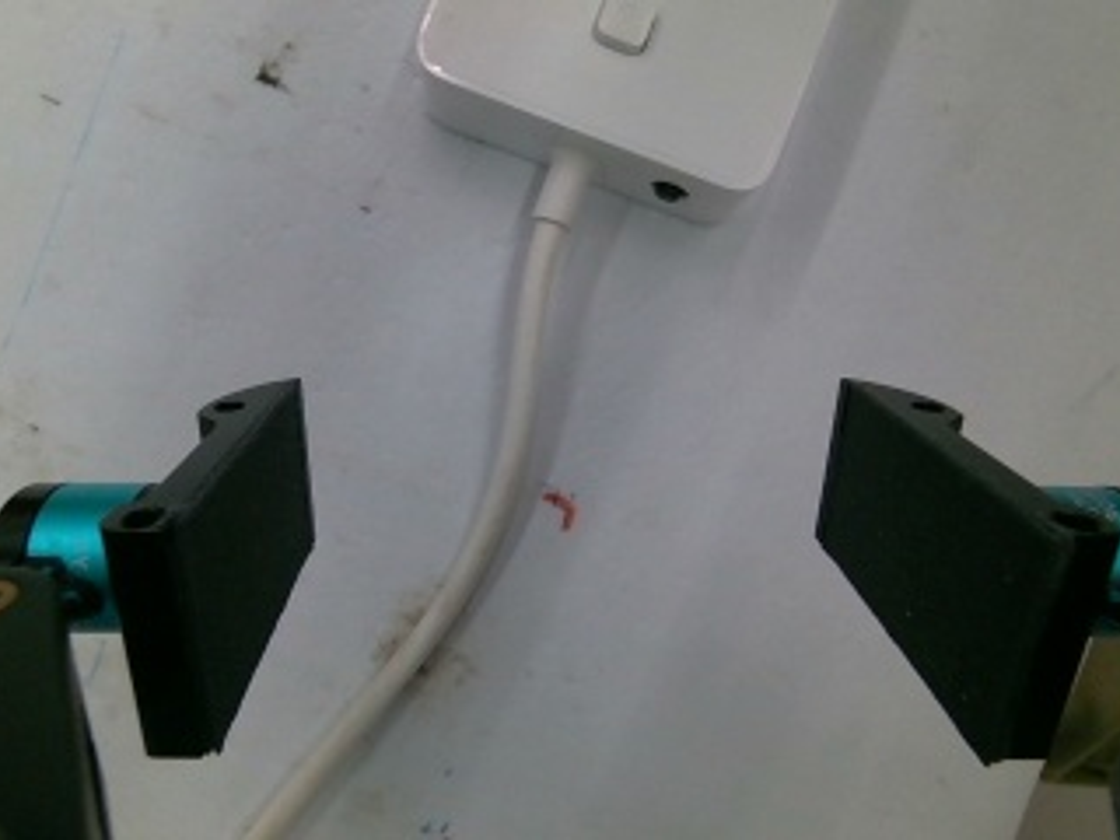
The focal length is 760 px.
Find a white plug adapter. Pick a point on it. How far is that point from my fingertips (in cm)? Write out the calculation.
Where the fingertips would meet: at (565, 470), depth ≈ 11.4 cm
White plug adapter: at (656, 82), depth ≈ 16.9 cm
Forward = object depth − fingertip depth = 16.9 − 11.4 = 5.5 cm
Right of the fingertips ≈ 2.5 cm
Down from the fingertips ≈ -8.3 cm
Straight-line distance = √(forward² + right² + down²) = √(5.5² + 2.5² + (-8.3)²) = 10.3 cm
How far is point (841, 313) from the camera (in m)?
0.20
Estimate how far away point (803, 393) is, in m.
0.20
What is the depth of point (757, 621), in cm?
19.9
